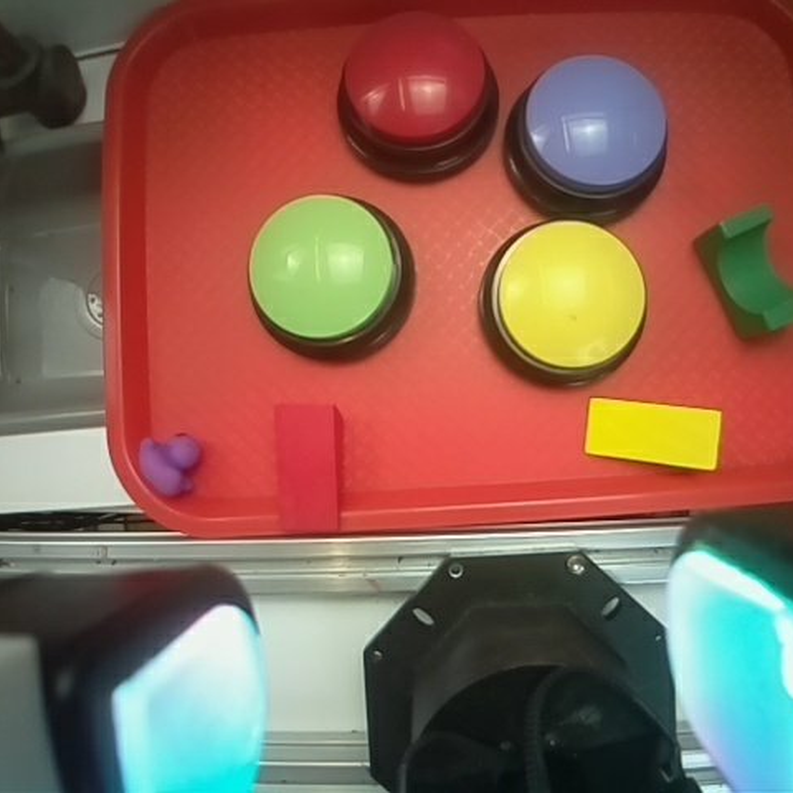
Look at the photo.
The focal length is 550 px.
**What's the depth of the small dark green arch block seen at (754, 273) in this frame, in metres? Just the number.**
0.286

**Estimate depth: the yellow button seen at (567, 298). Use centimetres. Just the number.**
26.4

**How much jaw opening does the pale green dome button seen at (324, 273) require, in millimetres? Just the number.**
80

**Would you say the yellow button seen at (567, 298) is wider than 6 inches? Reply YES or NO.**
NO

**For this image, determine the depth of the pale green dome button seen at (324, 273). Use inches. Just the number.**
10.4

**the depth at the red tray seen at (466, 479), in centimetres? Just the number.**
29.2

